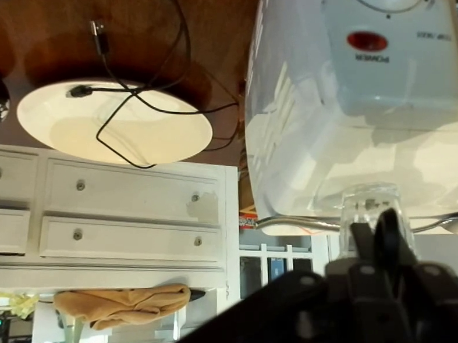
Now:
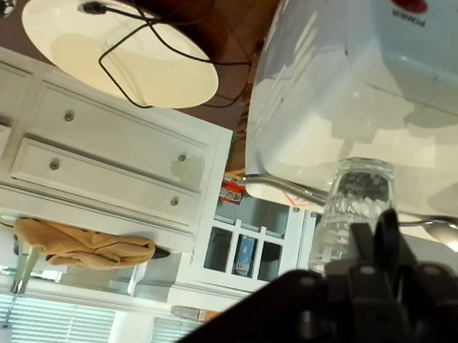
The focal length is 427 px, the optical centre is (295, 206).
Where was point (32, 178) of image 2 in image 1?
[60, 252]
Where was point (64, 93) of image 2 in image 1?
[71, 165]
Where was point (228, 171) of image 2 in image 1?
[242, 205]
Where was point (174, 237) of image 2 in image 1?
[205, 276]
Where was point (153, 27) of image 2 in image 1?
[139, 95]
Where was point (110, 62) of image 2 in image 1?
[107, 135]
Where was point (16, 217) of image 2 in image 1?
[53, 293]
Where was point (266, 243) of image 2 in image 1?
[295, 260]
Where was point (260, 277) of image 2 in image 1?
hidden
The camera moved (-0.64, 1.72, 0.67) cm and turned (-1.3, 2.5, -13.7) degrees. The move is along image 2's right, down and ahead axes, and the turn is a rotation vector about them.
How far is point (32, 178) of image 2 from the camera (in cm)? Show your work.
Match in image 1: (60, 252)
Lens distortion: small
Corrected for the turn = (60, 252) rotated by (1.3, -2.5, 13.7) degrees = (32, 183)
Disparity in y = 183 - 178 = 5 px, too small to triangulate
Depth ~ 135.4 cm
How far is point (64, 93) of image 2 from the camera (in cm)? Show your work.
Match in image 1: (71, 165)
Lens distortion: small
Corrected for the turn = (71, 165) rotated by (1.3, -2.5, 13.7) degrees = (64, 99)
Disparity in y = 99 - 93 = 6 px, too small to triangulate
Depth ~ 144.0 cm
